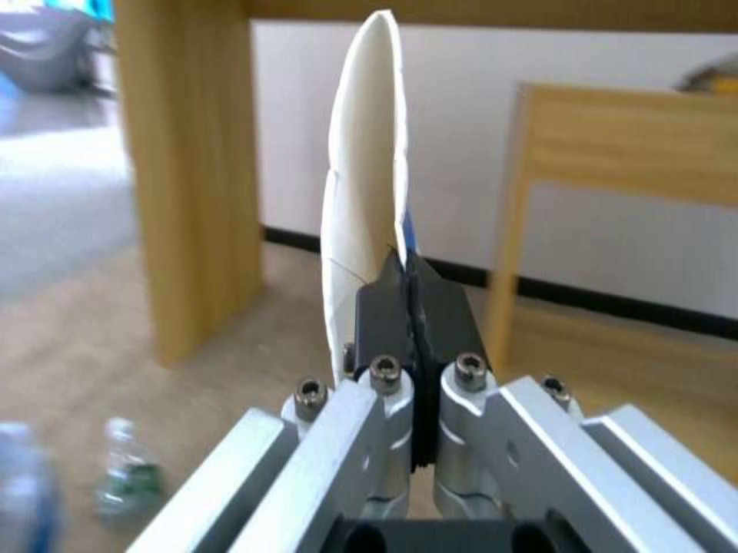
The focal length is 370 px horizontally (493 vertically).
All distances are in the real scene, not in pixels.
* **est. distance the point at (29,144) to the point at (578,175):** 3.600 m
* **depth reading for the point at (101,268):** 1.217 m
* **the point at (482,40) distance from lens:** 1.025 m
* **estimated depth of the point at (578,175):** 0.464 m
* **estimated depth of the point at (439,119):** 1.121 m
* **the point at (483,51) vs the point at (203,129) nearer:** The point at (203,129)
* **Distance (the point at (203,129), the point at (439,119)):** 0.665 m
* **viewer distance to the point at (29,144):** 2.713 m
